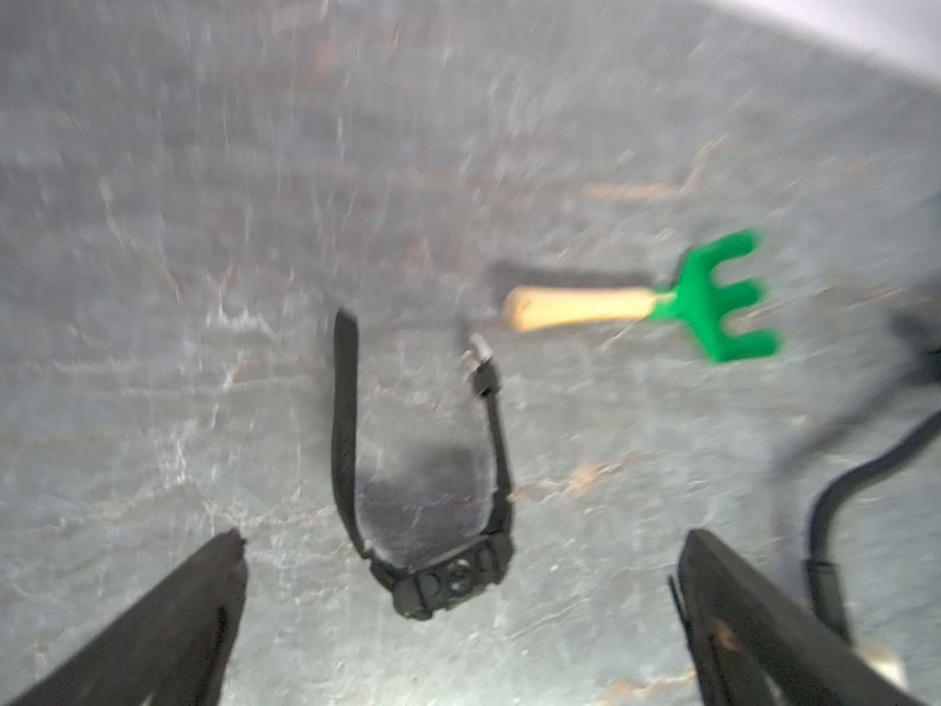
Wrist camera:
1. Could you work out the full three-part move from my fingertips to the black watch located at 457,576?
Right: 0.1 inches, then down: 3.7 inches, then forward: 2.3 inches
